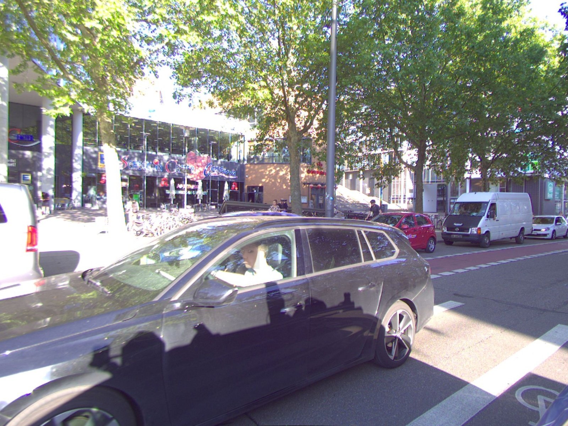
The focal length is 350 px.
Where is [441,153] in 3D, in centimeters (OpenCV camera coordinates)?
(1542, -563, 3384)

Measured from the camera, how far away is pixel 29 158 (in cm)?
2935

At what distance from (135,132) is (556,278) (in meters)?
49.9

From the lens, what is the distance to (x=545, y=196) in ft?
168

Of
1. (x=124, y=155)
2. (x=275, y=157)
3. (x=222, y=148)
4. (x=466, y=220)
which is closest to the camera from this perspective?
(x=466, y=220)

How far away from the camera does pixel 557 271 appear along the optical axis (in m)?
8.71

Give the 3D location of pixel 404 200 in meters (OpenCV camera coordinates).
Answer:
(25.58, -2.50, 73.68)

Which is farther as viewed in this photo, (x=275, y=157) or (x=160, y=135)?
(x=160, y=135)

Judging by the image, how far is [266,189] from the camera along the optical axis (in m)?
45.4

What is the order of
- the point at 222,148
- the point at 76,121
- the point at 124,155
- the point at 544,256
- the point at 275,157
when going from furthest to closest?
the point at 222,148 → the point at 275,157 → the point at 124,155 → the point at 76,121 → the point at 544,256

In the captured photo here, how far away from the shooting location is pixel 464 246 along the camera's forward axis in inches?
594

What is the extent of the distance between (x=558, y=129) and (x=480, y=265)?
73.3 feet

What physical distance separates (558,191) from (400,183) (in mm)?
26323

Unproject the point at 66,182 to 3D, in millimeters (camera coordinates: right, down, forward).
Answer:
(-21209, -2853, 35157)

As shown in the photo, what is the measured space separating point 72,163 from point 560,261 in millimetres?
38117

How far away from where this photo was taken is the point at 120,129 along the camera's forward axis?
150 ft

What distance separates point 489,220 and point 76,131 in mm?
35927

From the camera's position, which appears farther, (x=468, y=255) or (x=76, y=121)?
(x=76, y=121)

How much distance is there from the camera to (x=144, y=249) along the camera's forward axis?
2979 millimetres

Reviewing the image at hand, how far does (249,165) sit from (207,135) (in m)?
6.50

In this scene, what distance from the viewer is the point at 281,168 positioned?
45041 mm

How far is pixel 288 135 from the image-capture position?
61.3 feet

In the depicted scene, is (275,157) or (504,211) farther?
(275,157)
